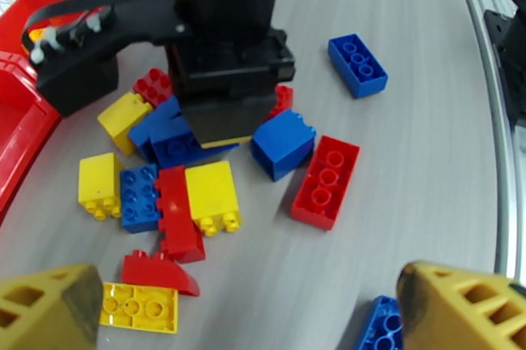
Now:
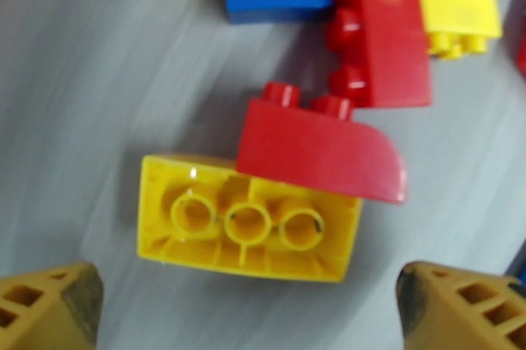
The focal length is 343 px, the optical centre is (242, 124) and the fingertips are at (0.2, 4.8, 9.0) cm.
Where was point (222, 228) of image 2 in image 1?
[123, 309]
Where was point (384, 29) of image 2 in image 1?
[172, 223]
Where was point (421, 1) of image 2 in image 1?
[190, 206]
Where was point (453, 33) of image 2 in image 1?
[209, 216]
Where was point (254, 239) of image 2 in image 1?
[136, 314]
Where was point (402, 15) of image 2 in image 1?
[179, 215]
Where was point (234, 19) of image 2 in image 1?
[131, 231]
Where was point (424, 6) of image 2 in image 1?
[191, 209]
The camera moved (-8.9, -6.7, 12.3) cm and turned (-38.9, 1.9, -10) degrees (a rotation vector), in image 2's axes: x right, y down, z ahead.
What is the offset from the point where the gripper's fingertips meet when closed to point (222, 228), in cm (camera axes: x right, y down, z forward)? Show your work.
Match in image 1: (123, 309)
Lens distortion: too large to triangulate
Estimated depth ≈ 10.2 cm
Right of the camera = (x − centre x) × depth / focal length = (222 − 242) × 10.2 / 343 = -0.6 cm
Down from the camera = (y − centre y) × depth / focal length = (228 − 124) × 10.2 / 343 = 3.1 cm
Offset = (right, down, depth) − fingertips = (-0.6, 3.1, 10.2) − (0.2, 4.8, 9.0) = (-0.8, -1.7, 1.2) cm
Would closing now pinch that exact spot? no
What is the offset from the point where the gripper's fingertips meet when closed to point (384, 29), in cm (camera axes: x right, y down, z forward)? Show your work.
Match in image 1: (172, 223)
Lens distortion: too large to triangulate
Estimated depth ≈ 8.2 cm
Right of the camera ≈ 3.8 cm
Down from the camera ≈ -2.5 cm
Offset = (right, down, depth) − fingertips = (3.8, -2.5, 8.2) − (0.2, 4.8, 9.0) = (3.6, -7.3, -0.8) cm
Would closing now pinch that exact spot? no
